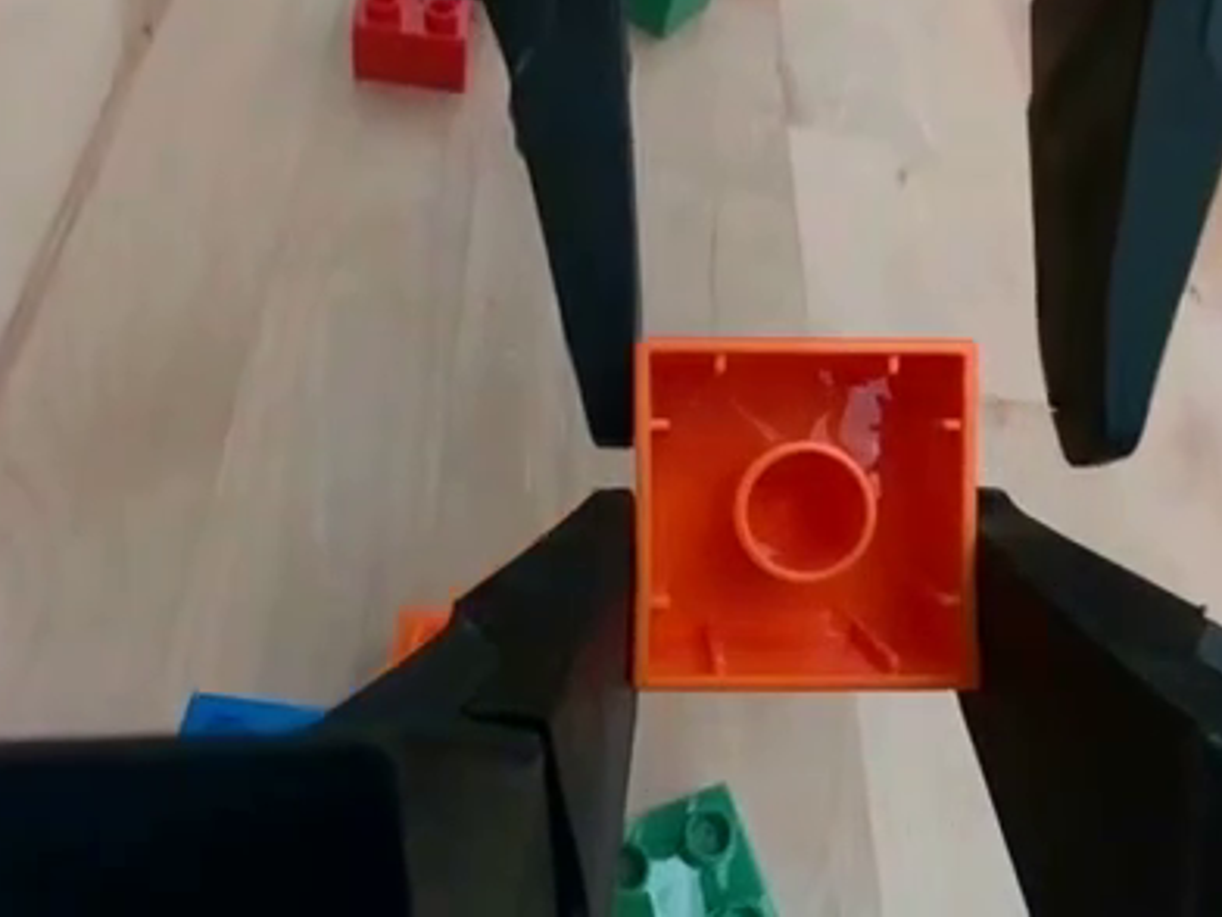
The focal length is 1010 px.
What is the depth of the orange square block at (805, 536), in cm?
9.2
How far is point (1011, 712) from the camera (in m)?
0.083
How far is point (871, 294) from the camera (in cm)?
29.1
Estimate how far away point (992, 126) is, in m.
0.351
